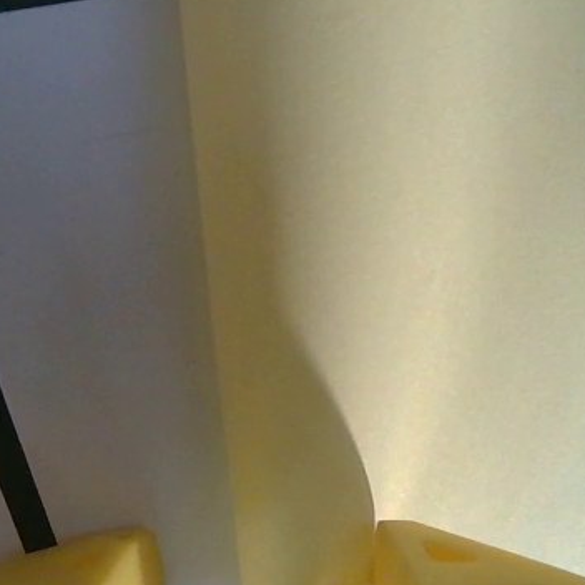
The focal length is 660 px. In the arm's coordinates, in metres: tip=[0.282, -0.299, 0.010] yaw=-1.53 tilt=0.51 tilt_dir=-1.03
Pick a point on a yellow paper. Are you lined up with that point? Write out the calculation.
Yellow paper: pixel (429, 90)
Where the gripper would land: (257, 550)
Error right in the picture ≈ 0.028 m
Error up in the picture ≈ 0.064 m
Picture right, in the arm's axes = (cos(yaw), sin(yaw)) = (cos(-1.53), sin(-1.53)) = (0.041, -0.999)
Picture up, in the arm's axes = (-sin(yaw), cos(yaw)) = (0.999, 0.041)
Move = error right * picture right + error up * picture up = 0.028 * (0.041, -0.999) + 0.064 * (0.999, 0.041) = (0.065, -0.025) m
Target = tip + move = (0.282, -0.299) + (0.065, -0.025) = (0.347, -0.324) m
Distance to move = sqrt(0.065^2 + (-0.025)^2) = 0.070 m
Lined up (within 0.02 m)? 0.070 >= 0.02, so no
